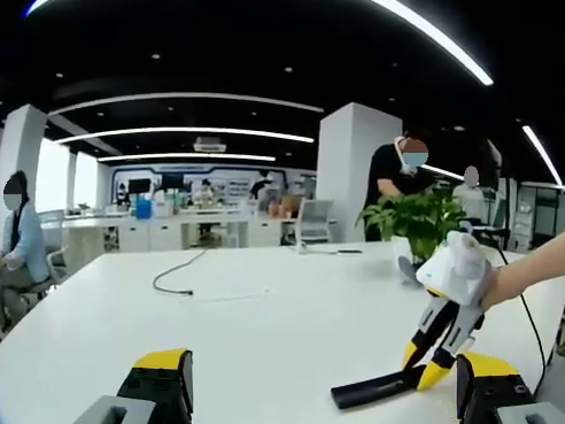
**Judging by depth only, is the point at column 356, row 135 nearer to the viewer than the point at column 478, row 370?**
no

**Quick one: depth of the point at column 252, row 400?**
9.0 inches

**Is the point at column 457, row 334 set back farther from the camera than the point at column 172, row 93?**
no

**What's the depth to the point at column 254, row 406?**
8.6 inches

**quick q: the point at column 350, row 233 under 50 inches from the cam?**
no

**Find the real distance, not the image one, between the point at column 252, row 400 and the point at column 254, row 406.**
0.4 inches

